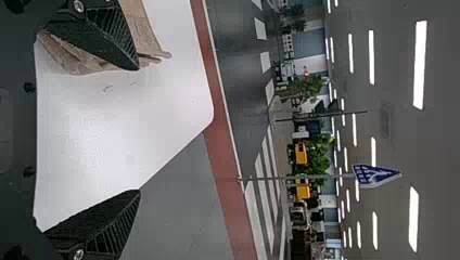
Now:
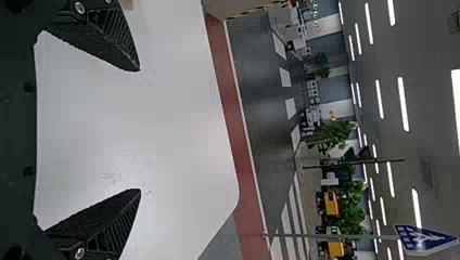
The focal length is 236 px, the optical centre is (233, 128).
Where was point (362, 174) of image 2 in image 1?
[330, 128]
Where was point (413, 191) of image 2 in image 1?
[373, 139]
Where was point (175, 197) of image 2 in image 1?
[156, 97]
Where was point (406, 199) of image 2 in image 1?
[366, 147]
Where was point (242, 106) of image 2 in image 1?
[216, 56]
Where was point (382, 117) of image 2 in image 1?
[352, 71]
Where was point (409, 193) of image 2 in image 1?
[369, 141]
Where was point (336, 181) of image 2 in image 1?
[307, 134]
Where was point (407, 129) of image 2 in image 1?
[373, 82]
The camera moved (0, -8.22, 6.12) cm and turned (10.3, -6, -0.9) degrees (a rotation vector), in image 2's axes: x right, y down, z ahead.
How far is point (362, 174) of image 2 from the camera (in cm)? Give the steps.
Same point in image 1: (330, 128)
Lens distortion: small
Corrected for the turn = (330, 128) rotated by (-10.3, 6, 0.9) degrees = (362, 174)
Shift in x = 362 - 362 = 0 px, too small to triangulate
Depth by eye: about 1259.0 cm
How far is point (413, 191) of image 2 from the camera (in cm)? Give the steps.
Same point in image 1: (373, 139)
Lens distortion: small
Corrected for the turn = (373, 139) rotated by (-10.3, 6, 0.9) degrees = (413, 187)
Shift in y = 187 - 191 = -4 px, too small to triangulate
Depth by eye: about 567.5 cm
